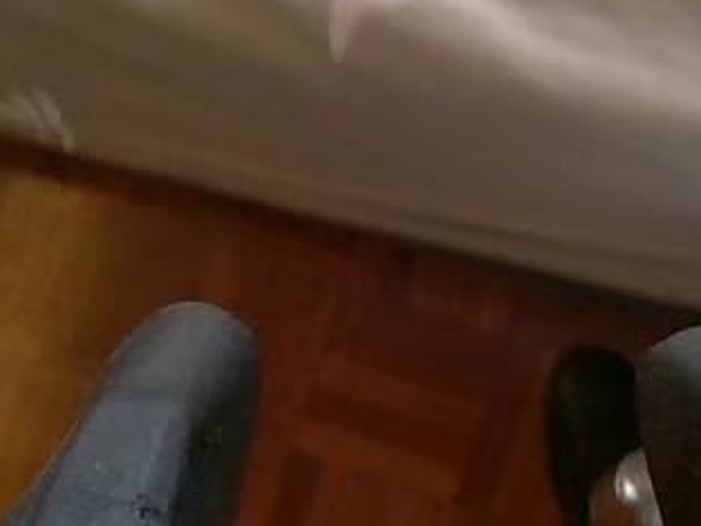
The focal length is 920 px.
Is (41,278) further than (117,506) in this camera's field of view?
Yes

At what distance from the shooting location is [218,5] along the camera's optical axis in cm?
29.2

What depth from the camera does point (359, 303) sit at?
70.5 centimetres

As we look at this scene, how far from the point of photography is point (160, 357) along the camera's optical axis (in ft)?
0.283

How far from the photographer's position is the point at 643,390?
102 mm

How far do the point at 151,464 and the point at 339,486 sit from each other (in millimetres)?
659

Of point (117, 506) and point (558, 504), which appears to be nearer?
point (117, 506)

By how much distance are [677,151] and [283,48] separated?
128 mm

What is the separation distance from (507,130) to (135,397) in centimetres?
23.4

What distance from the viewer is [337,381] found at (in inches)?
27.81

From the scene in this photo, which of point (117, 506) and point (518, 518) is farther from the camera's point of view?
point (518, 518)

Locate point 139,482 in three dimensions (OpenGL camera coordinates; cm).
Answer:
(-1.5, -1.6, -6.5)

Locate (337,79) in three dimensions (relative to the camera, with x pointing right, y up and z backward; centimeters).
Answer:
(-0.4, 5.9, -29.7)

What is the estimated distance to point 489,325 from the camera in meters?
0.692

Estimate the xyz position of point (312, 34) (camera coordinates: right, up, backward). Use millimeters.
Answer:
(-12, 71, -286)

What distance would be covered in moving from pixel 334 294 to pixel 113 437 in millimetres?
636

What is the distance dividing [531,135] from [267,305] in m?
0.443

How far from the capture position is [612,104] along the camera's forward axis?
0.882 feet

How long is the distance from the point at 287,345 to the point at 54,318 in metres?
0.189

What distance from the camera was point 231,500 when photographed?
0.285 ft

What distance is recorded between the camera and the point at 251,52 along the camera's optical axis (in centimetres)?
30.0
